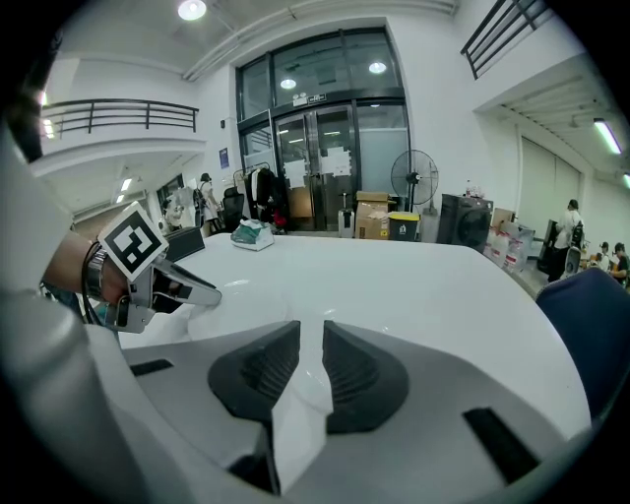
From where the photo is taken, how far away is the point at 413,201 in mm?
2079

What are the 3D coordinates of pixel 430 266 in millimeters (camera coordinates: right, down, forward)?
(278, 41, 305)

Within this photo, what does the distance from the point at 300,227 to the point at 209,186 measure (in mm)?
2240

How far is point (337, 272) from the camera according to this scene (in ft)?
1.073

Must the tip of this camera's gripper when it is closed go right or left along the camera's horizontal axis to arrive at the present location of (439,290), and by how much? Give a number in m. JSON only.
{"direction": "right", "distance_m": 0.241}

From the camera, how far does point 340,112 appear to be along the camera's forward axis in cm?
212.8

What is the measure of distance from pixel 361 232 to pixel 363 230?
1.73 inches

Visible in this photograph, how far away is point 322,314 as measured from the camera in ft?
0.710

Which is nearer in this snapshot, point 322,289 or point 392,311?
point 392,311

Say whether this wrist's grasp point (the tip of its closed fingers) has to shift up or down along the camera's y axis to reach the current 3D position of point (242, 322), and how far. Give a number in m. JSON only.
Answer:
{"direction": "down", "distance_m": 0.062}

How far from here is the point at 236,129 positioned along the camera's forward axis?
266.3 cm

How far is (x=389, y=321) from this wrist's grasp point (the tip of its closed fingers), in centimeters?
14.7

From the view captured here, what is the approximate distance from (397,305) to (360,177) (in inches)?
109.54

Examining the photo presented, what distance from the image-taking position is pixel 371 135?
7.125ft

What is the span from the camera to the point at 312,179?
2.808m

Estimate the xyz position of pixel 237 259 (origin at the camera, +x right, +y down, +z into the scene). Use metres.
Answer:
(-0.238, 0.031, 0.426)

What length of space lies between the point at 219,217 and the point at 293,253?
128.59 inches

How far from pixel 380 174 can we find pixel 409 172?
1.761ft

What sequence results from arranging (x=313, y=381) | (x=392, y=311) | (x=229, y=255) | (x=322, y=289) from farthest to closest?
(x=229, y=255), (x=322, y=289), (x=392, y=311), (x=313, y=381)

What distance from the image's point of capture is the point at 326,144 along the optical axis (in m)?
2.452

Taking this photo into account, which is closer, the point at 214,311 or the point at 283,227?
the point at 214,311

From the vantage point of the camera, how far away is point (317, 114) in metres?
2.247

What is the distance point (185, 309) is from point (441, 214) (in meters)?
2.736

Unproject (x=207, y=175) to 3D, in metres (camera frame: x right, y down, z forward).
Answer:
(-2.446, -1.671, 2.730)

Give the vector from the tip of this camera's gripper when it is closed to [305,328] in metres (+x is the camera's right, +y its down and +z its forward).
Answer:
(-0.006, 0.058, 0.088)

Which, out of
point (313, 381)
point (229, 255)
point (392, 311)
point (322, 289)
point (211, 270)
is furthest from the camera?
point (229, 255)

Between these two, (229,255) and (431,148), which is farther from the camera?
(431,148)
